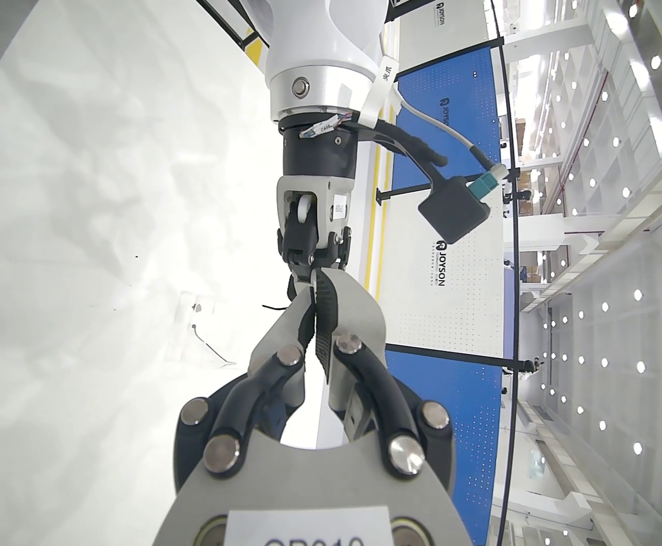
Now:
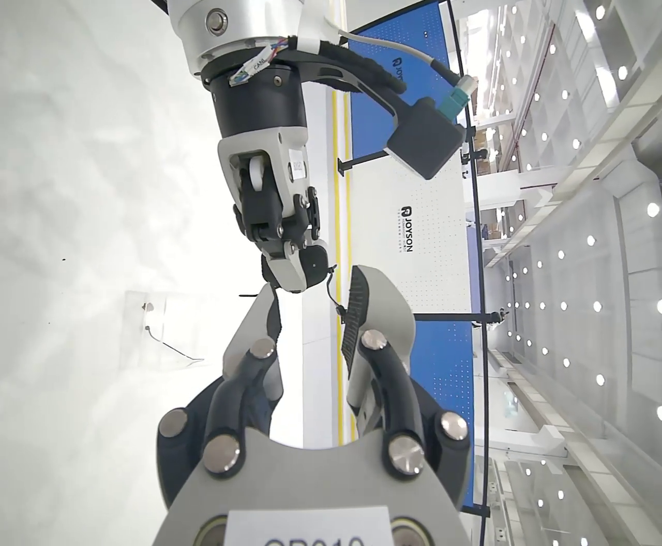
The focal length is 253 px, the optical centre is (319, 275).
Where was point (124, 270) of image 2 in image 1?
[183, 272]
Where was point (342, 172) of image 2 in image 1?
[380, 202]
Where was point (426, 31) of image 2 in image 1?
[476, 71]
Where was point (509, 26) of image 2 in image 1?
[560, 71]
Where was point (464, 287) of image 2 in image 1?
[497, 329]
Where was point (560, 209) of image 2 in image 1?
[606, 259]
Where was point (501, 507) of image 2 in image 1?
out of view
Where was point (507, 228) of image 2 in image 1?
[547, 273]
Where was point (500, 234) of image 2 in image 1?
[540, 279]
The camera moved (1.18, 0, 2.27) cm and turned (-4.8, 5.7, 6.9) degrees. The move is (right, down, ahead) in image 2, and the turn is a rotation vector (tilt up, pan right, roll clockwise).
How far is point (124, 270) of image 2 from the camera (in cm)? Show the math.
Match in image 1: (183, 272)
Lens distortion: small
Corrected for the turn = (183, 272) rotated by (4.8, -5.7, -6.9) degrees = (148, 269)
Parallax in x = 148 − 124 = 24 px
Pixels from centre = 148 − 319 = -171 px
Depth = (focal length × move right − pixels from centre × move ahead) ÷ parallax = (253 × 1.18 − (-171) × 2.27) ÷ 24 = (298.54 − (-388.17)) ÷ 24 = 686.71 ÷ 24 = 28.6 cm
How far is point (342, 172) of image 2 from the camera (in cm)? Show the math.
Match in image 1: (380, 202)
Lens distortion: small
Corrected for the turn = (380, 202) rotated by (4.8, -5.7, -6.9) degrees = (345, 174)
Parallax in x = 345 − 342 = 3 px, too small to triangulate
Estimated depth ≈ 212.8 cm
